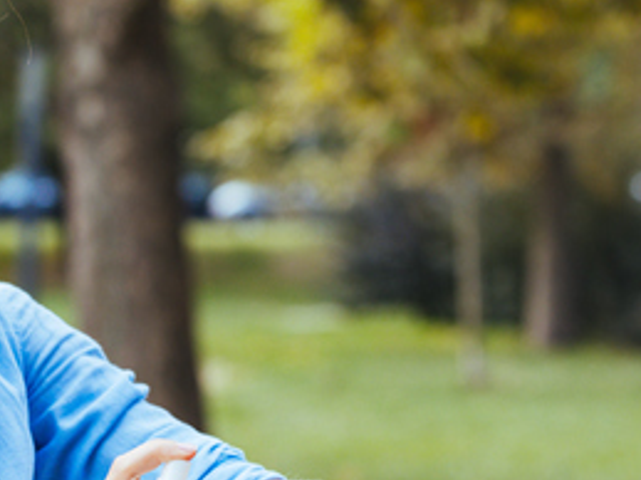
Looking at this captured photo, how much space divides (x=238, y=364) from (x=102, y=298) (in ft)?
34.8

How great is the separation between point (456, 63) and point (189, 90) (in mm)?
21416

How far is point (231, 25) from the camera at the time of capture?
29275 millimetres

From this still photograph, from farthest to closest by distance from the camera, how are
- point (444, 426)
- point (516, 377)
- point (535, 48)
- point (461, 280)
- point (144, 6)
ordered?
point (461, 280) → point (516, 377) → point (444, 426) → point (535, 48) → point (144, 6)

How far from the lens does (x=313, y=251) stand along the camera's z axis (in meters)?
35.9

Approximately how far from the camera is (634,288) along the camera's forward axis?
23.7m

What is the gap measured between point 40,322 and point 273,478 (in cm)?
35

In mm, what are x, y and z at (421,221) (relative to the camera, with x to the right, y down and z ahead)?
(1566, -283, 25546)

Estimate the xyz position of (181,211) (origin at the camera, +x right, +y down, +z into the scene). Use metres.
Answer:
(-0.72, -0.14, 8.62)

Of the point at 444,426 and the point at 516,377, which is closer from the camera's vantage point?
the point at 444,426

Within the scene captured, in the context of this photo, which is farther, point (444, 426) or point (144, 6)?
point (444, 426)

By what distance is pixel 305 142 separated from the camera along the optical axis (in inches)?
1085

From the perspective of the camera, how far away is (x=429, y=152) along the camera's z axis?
17439 millimetres

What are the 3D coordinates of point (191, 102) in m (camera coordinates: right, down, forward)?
(-2.35, -2.50, 30.64)

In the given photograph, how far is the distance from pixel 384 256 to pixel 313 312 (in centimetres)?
227

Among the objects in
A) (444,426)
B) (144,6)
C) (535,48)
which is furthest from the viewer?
(444,426)

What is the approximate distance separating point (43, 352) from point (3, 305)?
7 cm

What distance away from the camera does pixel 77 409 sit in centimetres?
188

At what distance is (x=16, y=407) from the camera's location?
1.78 metres

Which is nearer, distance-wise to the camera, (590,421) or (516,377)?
(590,421)

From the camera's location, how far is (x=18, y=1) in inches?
1003

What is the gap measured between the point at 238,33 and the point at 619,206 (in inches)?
334

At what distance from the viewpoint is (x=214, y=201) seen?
4692 cm
